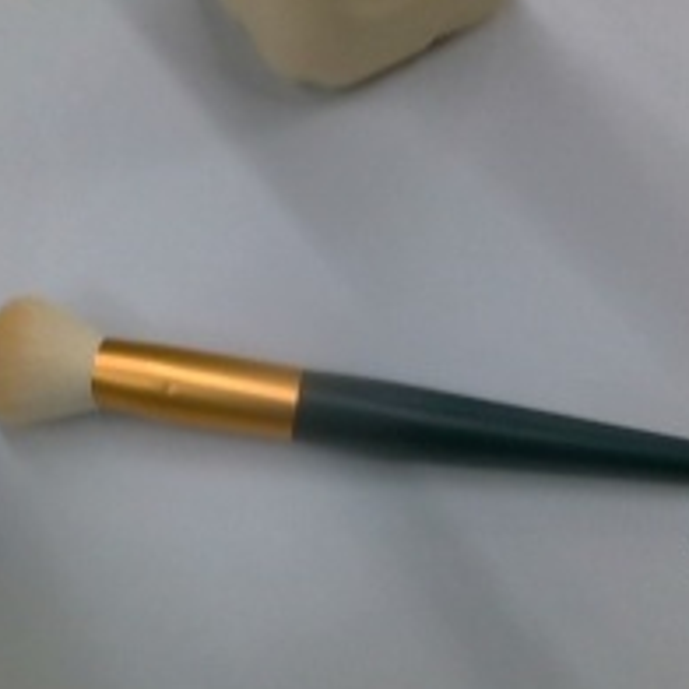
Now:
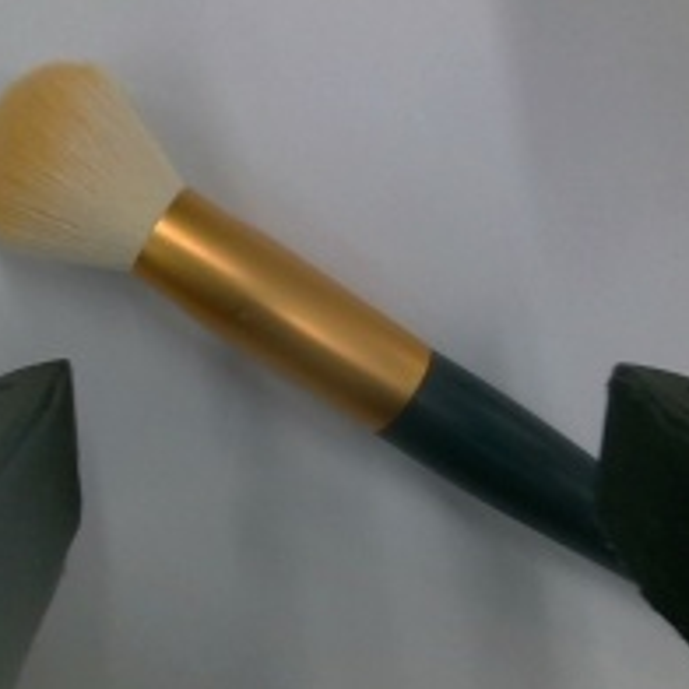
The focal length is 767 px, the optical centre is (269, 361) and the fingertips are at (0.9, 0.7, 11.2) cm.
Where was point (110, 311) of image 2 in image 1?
[92, 444]
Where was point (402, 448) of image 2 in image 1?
[315, 440]
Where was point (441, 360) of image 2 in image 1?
[315, 372]
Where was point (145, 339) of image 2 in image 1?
[122, 456]
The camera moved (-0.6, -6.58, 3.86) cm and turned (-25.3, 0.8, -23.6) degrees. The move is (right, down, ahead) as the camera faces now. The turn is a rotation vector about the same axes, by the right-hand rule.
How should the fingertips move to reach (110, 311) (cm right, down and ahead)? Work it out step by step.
Same point in image 1: (92, 444)
Lens distortion: small
Without the rotation = (92, 444) rotated by (25.3, -0.8, 23.6) degrees = (121, 15)
Parallax in y = 15 − 311 = -296 px
Pixels from centre = 15 − 361 = -346 px
Depth = (focal length × move down − pixels from centre × move ahead) / parallax = (767 × (-6.58) − (-346) × 3.86) / (-296) = (-5046.86 − (-1335.56)) / (-296) = -3711.3 / (-296) = 12.5 cm
Right of the camera = (x − centre x) × depth / focal length = (110 − 269) × 12.5 / 767 = -2.6 cm
Down from the camera = (y − centre y) × depth / focal length = (311 − 361) × 12.5 / 767 = -0.8 cm
Offset = (right, down, depth) − fingertips = (-2.6, -0.8, 12.5) − (0.9, 0.7, 11.2) = (-3.5, -1.5, 1.3) cm
Between the fingers? no
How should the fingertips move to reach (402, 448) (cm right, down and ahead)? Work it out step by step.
Same point in image 1: (315, 440)
Lens distortion: small
Without the rotation = (315, 440) rotated by (25.3, -0.8, 23.6) degrees = (341, 112)
Parallax in y = 112 − 448 = -336 px
Pixels from centre = 112 − 361 = -249 px
Depth = (focal length × move down − pixels from centre × move ahead) / parallax = (767 × (-6.58) − (-249) × 3.86) / (-336) = (-5046.86 − (-961.14)) / (-336) = -4085.72 / (-336) = 12.2 cm
Right of the camera = (x − centre x) × depth / focal length = (402 − 269) × 12.2 / 767 = 2.1 cm
Down from the camera = (y − centre y) × depth / focal length = (448 − 361) × 12.2 / 767 = 1.4 cm
Offset = (right, down, depth) − fingertips = (2.1, 1.4, 12.2) − (0.9, 0.7, 11.2) = (1.2, 0.7, 1.0) cm
Between the fingers? maybe
